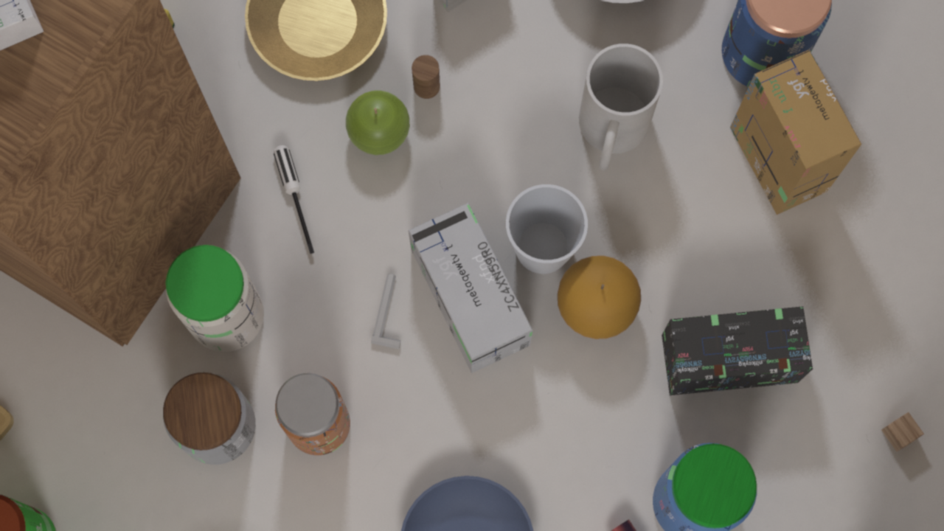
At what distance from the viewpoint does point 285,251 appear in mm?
1621

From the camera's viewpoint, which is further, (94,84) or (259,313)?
(259,313)

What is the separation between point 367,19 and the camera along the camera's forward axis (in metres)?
1.671

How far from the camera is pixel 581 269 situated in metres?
1.548

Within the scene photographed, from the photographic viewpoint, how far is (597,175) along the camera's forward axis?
1.640 m

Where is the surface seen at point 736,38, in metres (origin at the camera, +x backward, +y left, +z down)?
(-1.594, -0.260, -0.223)

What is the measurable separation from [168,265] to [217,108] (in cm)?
18.2

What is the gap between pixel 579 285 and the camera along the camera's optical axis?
154.0 centimetres

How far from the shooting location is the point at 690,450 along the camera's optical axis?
4.734 ft

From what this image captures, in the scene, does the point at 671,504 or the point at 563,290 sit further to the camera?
the point at 563,290

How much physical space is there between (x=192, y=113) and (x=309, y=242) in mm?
244

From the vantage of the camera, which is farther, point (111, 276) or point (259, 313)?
point (259, 313)

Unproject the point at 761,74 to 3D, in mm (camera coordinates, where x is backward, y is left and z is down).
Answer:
(-1507, -269, -178)

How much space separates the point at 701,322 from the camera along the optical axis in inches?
60.11

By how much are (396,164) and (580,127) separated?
0.190 metres

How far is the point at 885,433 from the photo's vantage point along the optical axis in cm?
156.9

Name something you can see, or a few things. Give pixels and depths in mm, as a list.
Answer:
- block (902, 431): 1550 mm
- jar (214, 298): 1463 mm

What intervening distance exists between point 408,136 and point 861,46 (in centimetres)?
47.7
